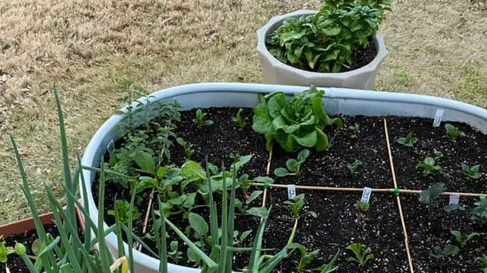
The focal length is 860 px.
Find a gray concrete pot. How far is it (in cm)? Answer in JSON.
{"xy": [314, 78], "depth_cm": 240.9}
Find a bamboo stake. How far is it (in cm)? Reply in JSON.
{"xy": [402, 192], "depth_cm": 214.5}
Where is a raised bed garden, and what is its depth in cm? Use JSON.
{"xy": [386, 222], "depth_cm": 208.1}
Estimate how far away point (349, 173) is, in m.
2.193
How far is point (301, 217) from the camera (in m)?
2.079
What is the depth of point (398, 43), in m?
3.169
